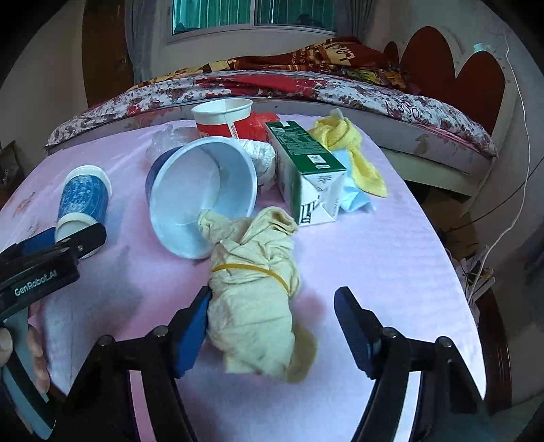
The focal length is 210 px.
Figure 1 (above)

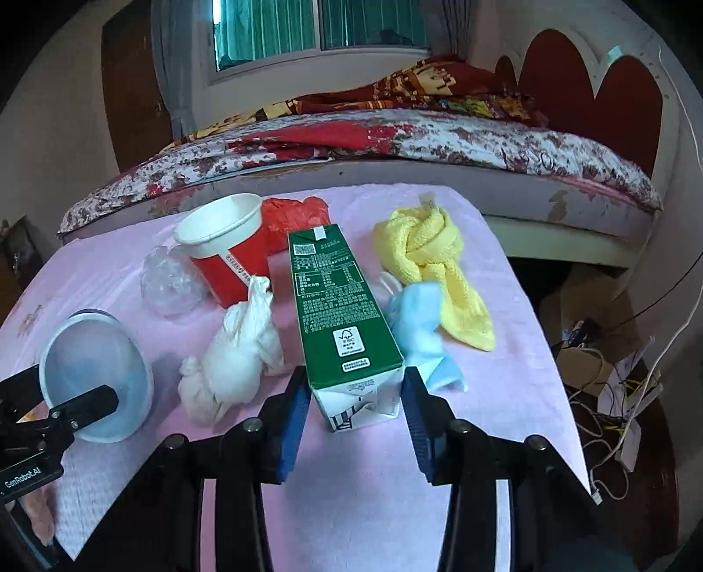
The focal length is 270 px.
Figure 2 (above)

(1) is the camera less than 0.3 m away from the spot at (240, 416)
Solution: Yep
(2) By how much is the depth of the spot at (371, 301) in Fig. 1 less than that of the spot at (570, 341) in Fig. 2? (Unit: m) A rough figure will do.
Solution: 0.47 m
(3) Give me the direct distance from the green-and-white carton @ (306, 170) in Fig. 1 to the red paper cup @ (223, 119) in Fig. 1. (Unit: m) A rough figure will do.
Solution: 0.11 m
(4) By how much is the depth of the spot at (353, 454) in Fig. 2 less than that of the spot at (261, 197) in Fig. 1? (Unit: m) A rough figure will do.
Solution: 0.08 m
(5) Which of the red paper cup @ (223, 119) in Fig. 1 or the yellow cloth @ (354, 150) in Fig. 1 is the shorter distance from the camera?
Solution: The red paper cup
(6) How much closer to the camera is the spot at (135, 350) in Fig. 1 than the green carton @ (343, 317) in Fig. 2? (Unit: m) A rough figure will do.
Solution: 0.06 m
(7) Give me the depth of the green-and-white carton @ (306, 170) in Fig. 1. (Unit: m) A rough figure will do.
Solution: 0.14 m
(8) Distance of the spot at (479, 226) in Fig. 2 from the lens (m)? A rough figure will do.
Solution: 0.28 m
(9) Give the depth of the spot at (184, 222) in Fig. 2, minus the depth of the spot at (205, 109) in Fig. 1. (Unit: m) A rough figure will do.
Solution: -0.04 m
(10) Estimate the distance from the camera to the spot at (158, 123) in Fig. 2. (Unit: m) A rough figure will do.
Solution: 1.35 m
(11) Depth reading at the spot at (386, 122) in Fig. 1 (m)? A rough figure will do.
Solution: 0.45 m
